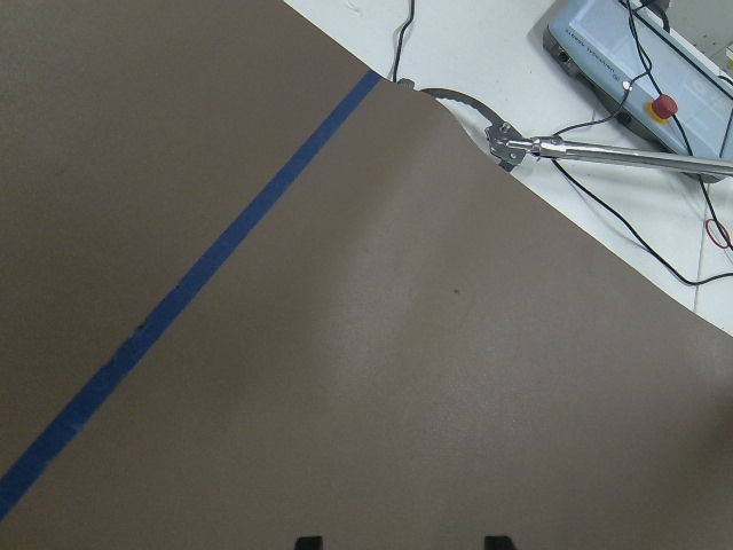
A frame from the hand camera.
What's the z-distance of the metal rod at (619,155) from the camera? approximately 58.2cm
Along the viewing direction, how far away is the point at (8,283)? approximately 22.3cm
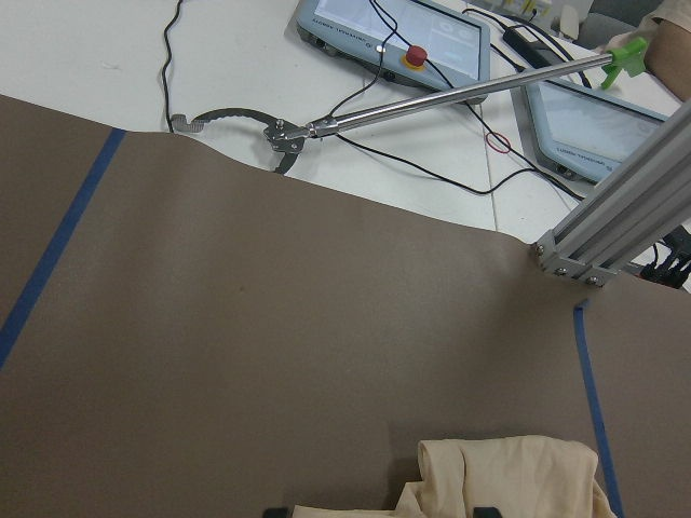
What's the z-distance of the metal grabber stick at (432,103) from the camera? approximately 66.0cm
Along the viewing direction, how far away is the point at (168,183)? approximately 37.5cm
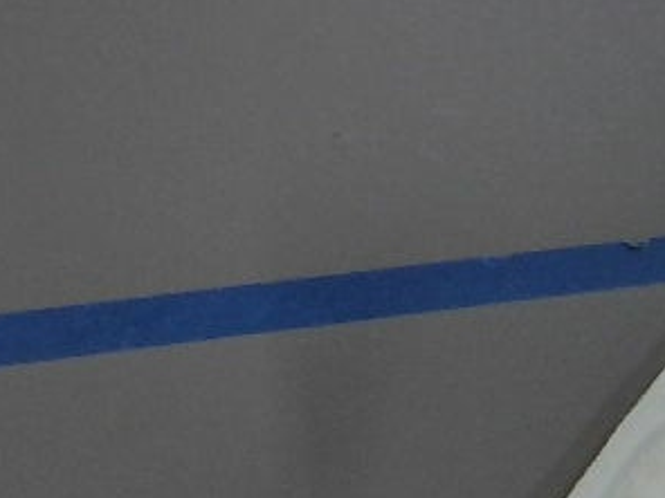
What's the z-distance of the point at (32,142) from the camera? approximately 20.8cm
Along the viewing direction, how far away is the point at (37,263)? approximately 20.5cm
